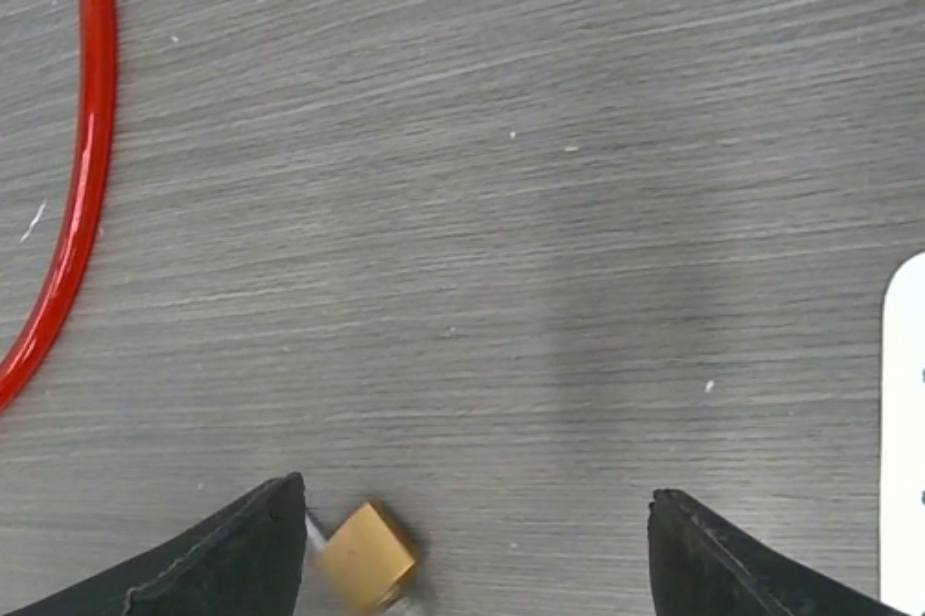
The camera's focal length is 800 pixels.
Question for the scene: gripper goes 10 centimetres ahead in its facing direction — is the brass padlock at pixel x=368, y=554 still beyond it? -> nope
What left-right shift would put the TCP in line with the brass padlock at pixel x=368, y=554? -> left: 4 centimetres
